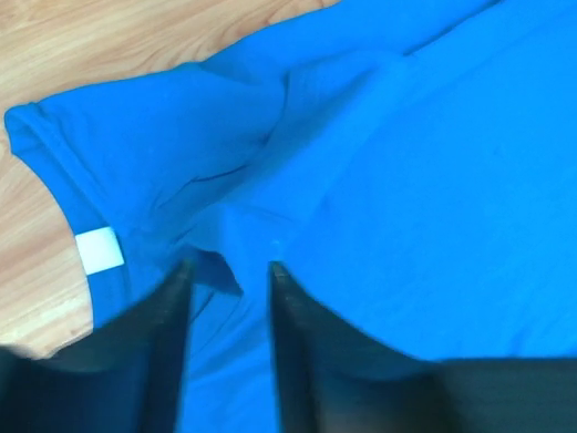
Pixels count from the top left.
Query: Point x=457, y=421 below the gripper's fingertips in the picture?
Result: Yes.
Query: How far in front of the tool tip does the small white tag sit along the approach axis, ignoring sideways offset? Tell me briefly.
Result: 8.1 centimeters forward.
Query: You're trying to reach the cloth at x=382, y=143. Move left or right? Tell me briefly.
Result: Right, as far as I can tell.
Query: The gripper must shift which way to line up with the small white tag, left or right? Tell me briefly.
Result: Left, I think.
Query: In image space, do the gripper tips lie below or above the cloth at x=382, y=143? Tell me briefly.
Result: The gripper tips appear below the cloth at x=382, y=143 in the image.
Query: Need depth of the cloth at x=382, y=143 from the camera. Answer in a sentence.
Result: Its depth is about 29.0 centimeters.
